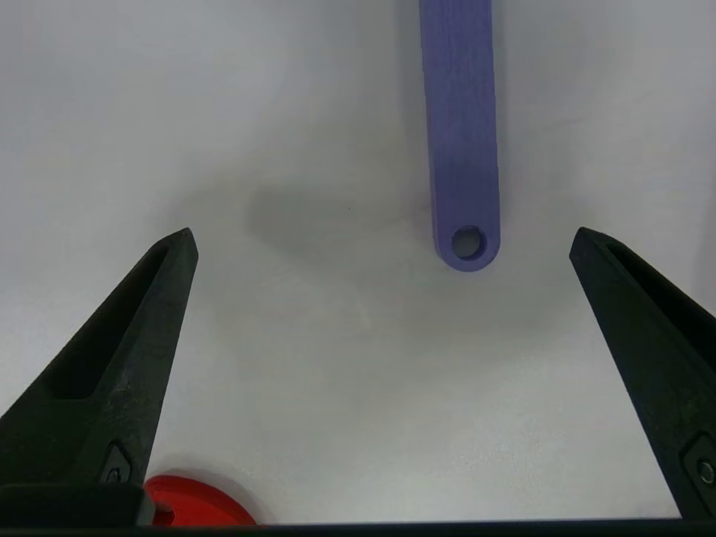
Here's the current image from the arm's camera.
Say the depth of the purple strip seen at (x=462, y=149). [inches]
approx. 5.2 in
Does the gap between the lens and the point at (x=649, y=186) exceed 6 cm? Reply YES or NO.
YES
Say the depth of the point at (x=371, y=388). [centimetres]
approx. 15.2 cm
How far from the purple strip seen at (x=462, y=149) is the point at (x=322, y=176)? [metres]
approx. 0.040 m
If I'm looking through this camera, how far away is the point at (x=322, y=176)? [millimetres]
approx. 139 mm
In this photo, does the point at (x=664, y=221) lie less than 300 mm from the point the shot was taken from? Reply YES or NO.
YES
